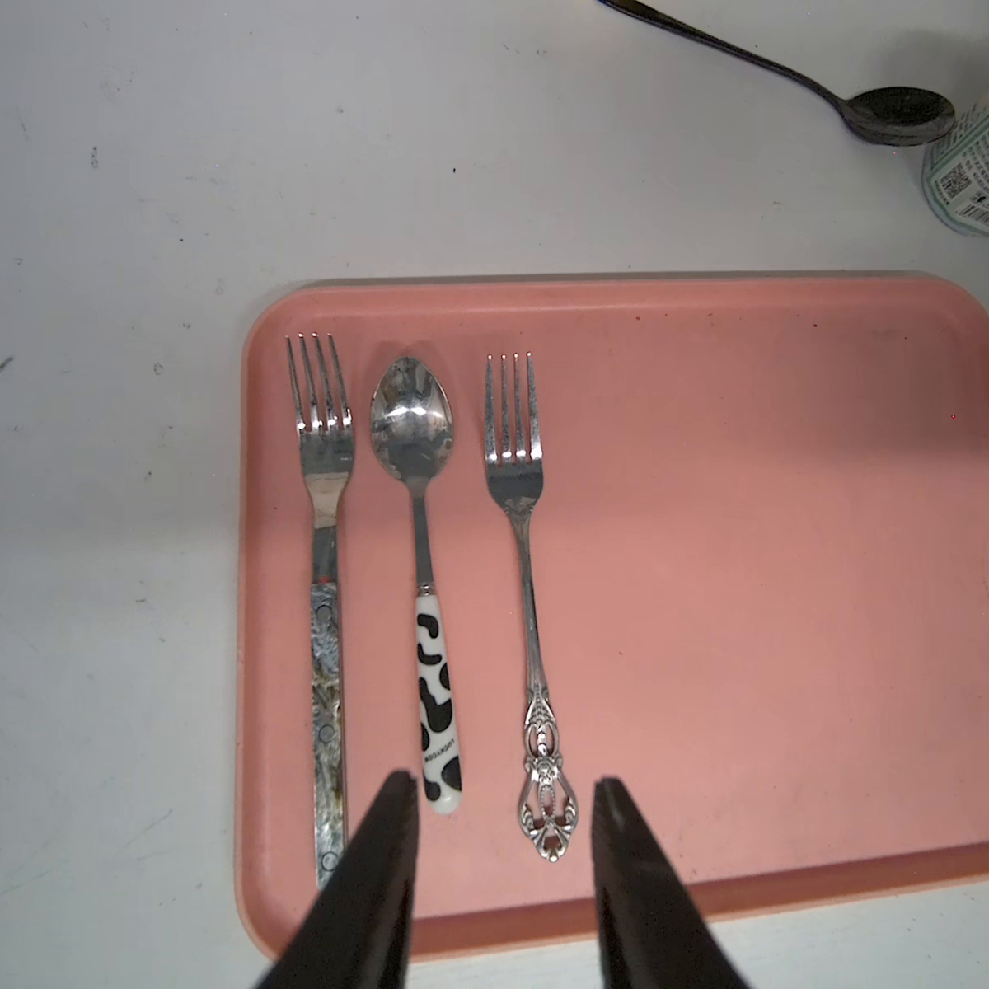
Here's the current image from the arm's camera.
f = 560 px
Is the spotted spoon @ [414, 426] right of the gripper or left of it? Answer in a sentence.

With the gripper as reference, the spotted spoon @ [414, 426] sits to the left.

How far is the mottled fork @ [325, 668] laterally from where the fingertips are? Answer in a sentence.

I need to move sideways to line up with the mottled fork @ [325, 668], and the move is 8 cm left.

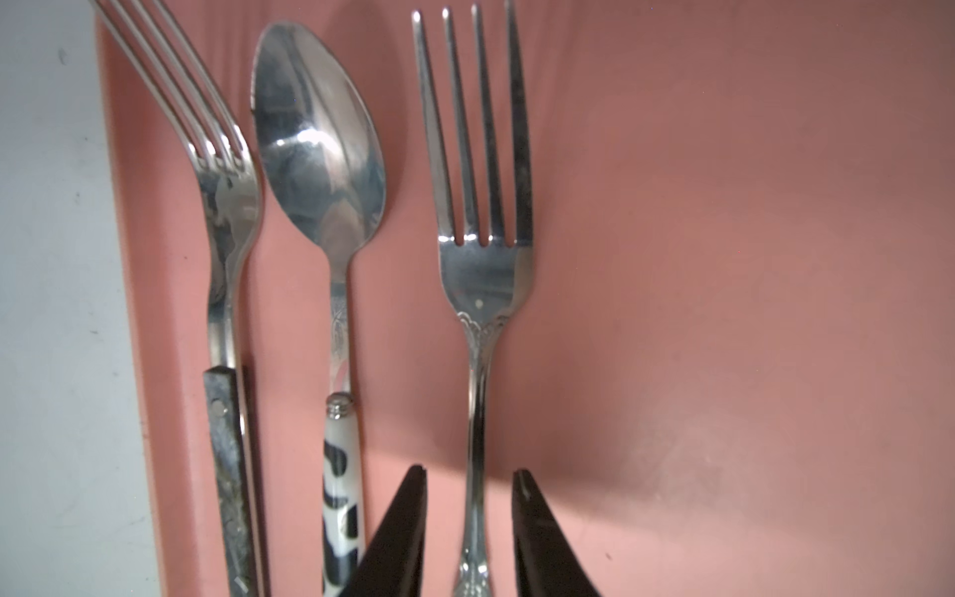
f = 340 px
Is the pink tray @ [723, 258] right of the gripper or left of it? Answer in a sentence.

With the gripper as reference, the pink tray @ [723, 258] sits to the right.

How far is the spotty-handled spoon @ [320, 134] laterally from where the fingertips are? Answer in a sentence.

I need to move sideways to line up with the spotty-handled spoon @ [320, 134], and the move is 4 cm left.

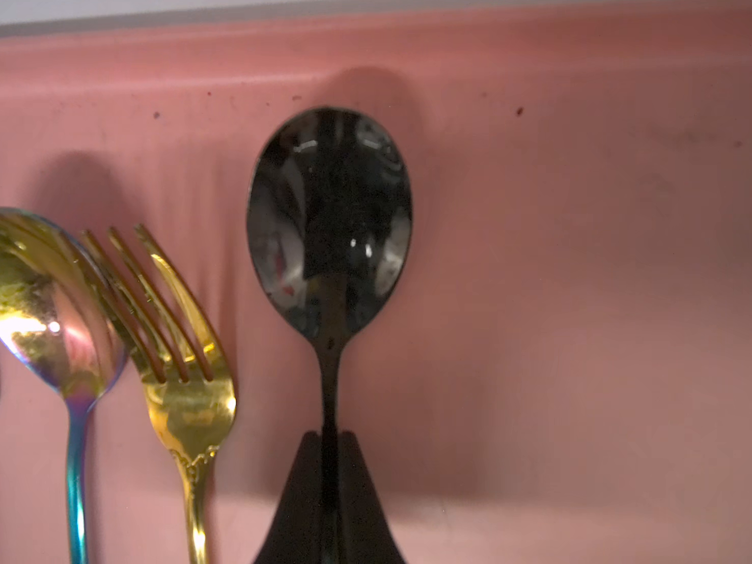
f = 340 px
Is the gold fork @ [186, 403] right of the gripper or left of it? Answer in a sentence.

With the gripper as reference, the gold fork @ [186, 403] sits to the left.

